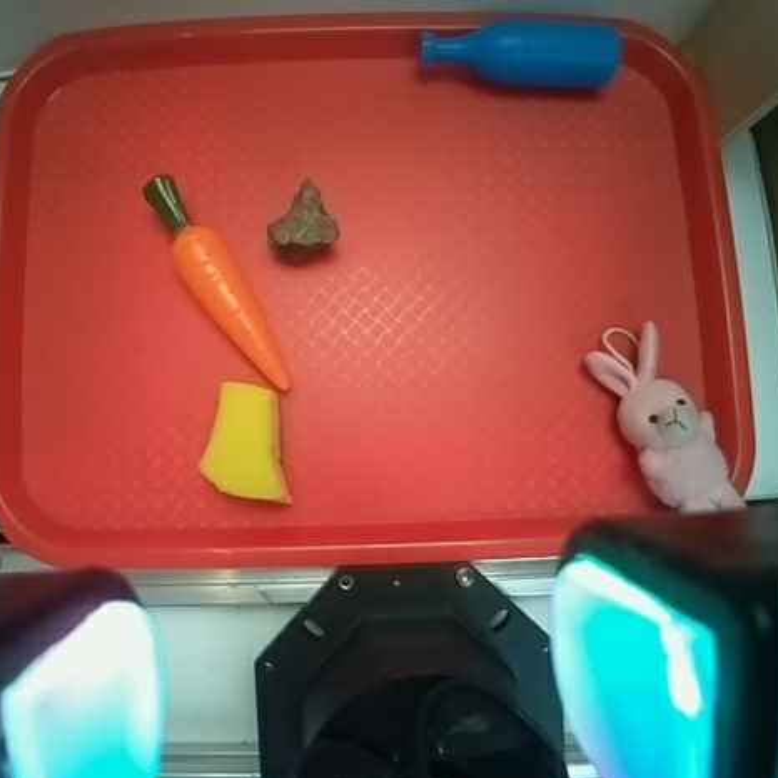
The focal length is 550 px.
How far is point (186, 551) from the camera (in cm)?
27.3
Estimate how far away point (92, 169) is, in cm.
30.1
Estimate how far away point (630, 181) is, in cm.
30.9
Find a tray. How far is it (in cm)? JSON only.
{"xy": [523, 503], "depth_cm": 29.2}
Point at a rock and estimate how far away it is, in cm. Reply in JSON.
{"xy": [304, 222], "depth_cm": 27.2}
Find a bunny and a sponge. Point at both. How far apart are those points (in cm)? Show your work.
Bunny: pixel (661, 428), depth ≈ 27.2 cm
Sponge: pixel (247, 441), depth ≈ 26.2 cm
Offset across the image ≈ 20.5 cm
Depth offset = 27.2 − 26.2 = 1.0 cm
Straight-line distance = √(offset across the image² + depth offset²) = √(20.5² + 1.0²) = 20.5 cm
